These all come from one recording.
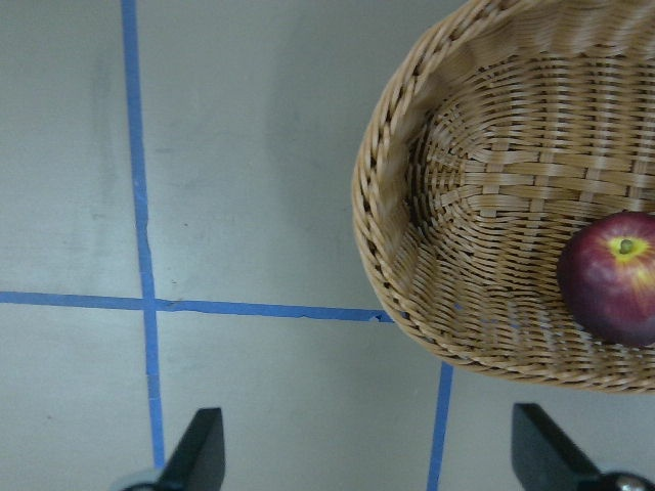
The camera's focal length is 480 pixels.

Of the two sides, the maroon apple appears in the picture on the right.
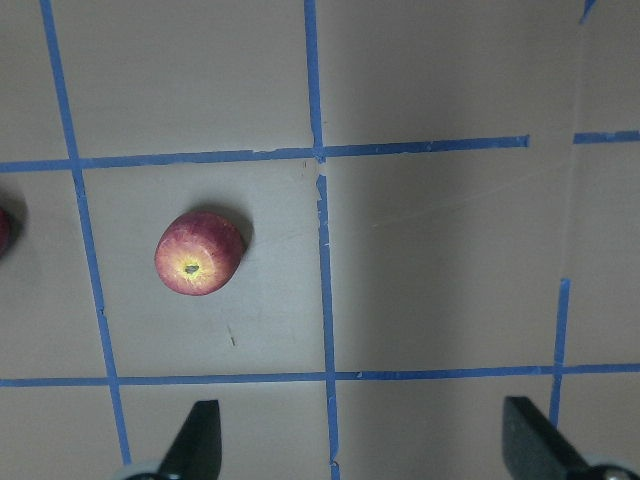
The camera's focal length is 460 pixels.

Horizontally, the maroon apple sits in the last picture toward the left.
